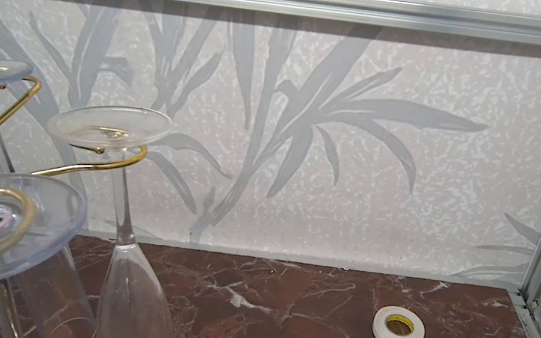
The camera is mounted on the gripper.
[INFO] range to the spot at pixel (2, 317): 0.191 meters
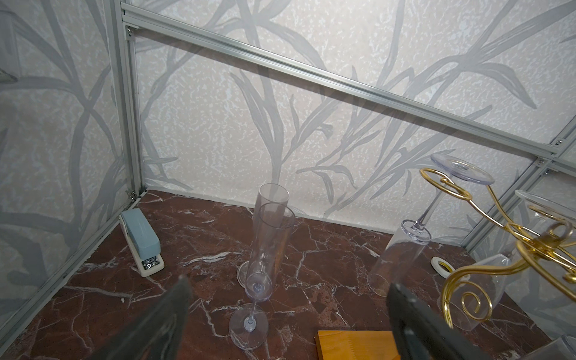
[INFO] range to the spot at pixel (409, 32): 0.473 meters
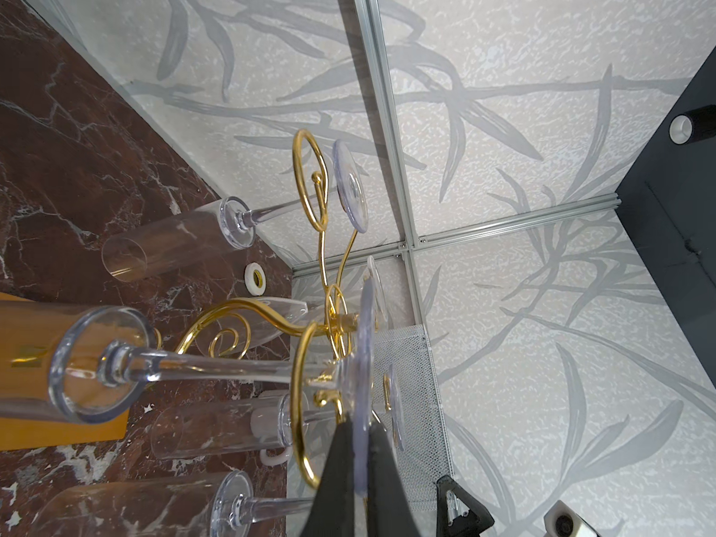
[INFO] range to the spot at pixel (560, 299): 0.773 meters
